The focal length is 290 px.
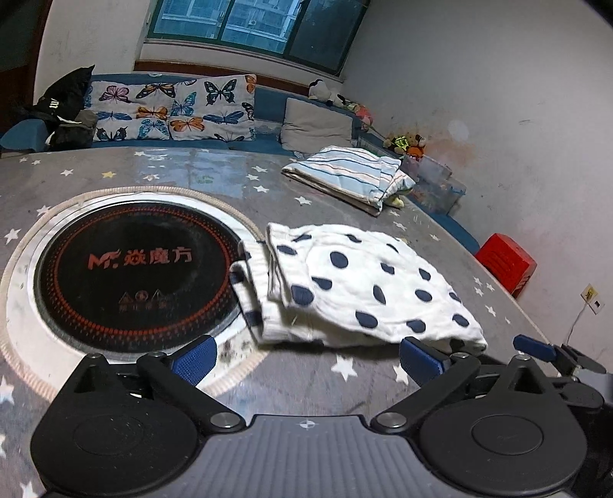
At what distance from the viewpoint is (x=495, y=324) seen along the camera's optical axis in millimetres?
377

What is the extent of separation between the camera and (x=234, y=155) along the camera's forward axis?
54.6 cm

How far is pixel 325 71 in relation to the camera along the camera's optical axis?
254.8cm

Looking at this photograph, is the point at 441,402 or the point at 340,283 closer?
the point at 441,402

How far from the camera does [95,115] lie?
1058 millimetres

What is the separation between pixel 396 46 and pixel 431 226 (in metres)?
2.473

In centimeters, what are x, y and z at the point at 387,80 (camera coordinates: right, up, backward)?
(71.7, 174.2, -213.2)

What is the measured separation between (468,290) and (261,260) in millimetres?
357

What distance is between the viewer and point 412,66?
1892 mm

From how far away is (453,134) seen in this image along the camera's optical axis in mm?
1733

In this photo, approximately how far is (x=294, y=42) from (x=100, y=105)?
6.579 ft

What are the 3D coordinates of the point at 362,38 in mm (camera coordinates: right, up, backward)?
(562, 2481, -2271)

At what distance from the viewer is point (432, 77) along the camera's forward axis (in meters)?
1.757

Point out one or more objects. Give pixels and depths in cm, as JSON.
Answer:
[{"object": "dotted garment", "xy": [356, 284], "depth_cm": 26.7}, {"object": "table", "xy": [161, 169], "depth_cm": 40.9}, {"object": "round cooker plate", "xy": [127, 268], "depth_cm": 23.9}]

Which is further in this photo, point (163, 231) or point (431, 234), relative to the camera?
point (431, 234)

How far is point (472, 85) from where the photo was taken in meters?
1.497

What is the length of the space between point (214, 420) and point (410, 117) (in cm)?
250.0

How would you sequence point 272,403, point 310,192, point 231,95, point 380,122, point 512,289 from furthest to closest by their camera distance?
point 380,122
point 231,95
point 512,289
point 310,192
point 272,403
